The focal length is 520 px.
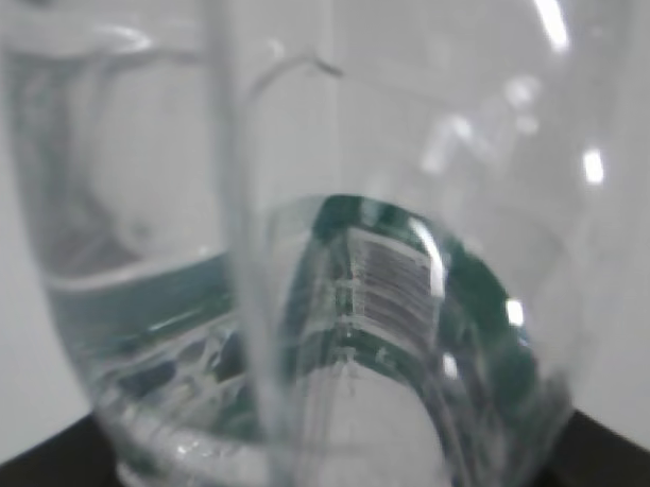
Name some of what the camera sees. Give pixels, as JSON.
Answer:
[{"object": "bottle", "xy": [341, 309]}]

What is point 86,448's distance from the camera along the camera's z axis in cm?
7.1

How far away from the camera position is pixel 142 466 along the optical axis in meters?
0.072

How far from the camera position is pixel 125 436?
0.075 m

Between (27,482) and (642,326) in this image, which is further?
(642,326)

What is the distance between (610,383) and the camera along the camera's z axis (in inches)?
11.04

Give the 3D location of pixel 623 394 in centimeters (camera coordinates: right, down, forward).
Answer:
(15.8, 8.0, 27.8)

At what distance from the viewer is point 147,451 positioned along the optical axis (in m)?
0.075

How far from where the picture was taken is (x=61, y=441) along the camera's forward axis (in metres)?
0.073

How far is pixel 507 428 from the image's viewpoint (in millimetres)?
74

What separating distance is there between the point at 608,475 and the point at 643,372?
0.844 ft

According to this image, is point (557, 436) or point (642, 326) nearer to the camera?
point (557, 436)

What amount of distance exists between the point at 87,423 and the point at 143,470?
13mm

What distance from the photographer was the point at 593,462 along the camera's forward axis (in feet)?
0.212

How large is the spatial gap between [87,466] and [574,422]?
0.216ft

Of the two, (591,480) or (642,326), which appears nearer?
(591,480)

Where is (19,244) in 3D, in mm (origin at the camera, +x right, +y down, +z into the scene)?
(-164, 0, 286)

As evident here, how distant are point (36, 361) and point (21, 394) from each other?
2.0 cm
